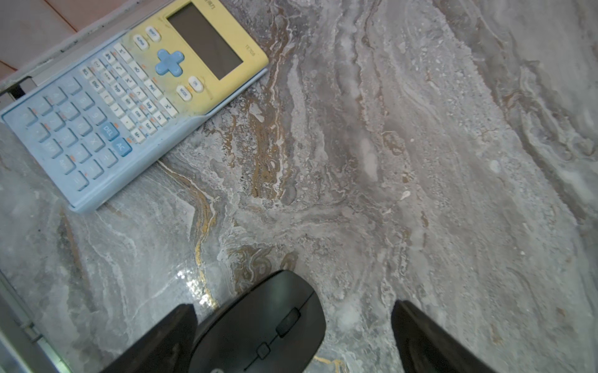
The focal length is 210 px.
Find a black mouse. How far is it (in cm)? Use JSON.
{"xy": [264, 333], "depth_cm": 12.4}
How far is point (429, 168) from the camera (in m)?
0.170
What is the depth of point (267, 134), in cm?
16.0
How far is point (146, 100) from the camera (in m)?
0.139
